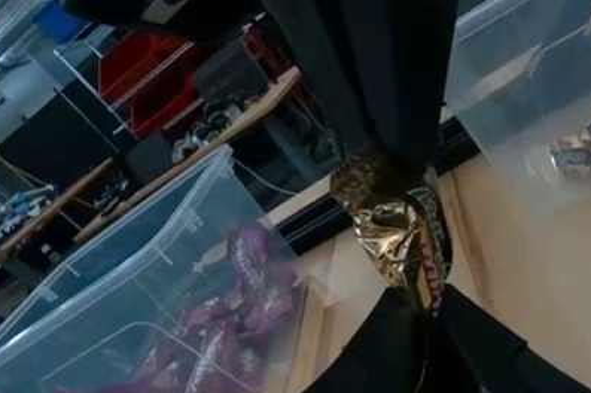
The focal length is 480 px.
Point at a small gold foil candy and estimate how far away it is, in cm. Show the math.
Pixel: (384, 191)
Edges: (363, 152), (441, 289)
Size in pixels = sqrt((441 - 363)**2 + (289 - 152)**2) = 158 px
Actual size ~ 3.1 cm
Distance = focal length * actual size / size in pixels = 480 * 3.1 / 158 = 9.4 cm
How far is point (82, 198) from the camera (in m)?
3.404
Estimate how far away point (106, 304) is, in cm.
32.2
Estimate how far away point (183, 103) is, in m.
3.165
